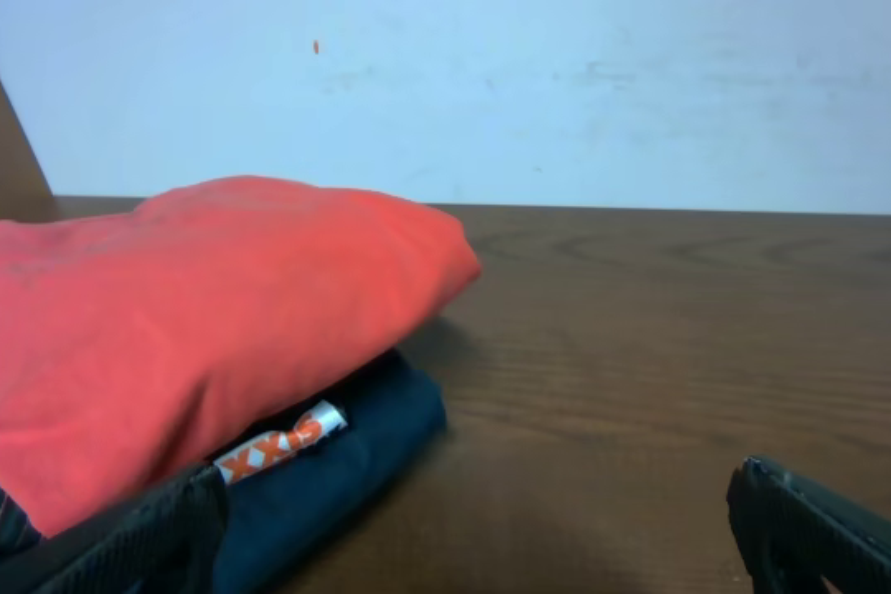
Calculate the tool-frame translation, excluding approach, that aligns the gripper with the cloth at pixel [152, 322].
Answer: Left by 11.8 centimetres and down by 2.0 centimetres.
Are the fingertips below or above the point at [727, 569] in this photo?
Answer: Above.
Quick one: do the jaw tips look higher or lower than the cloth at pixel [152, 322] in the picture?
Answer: Lower.
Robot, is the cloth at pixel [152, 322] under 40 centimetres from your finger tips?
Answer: Yes.
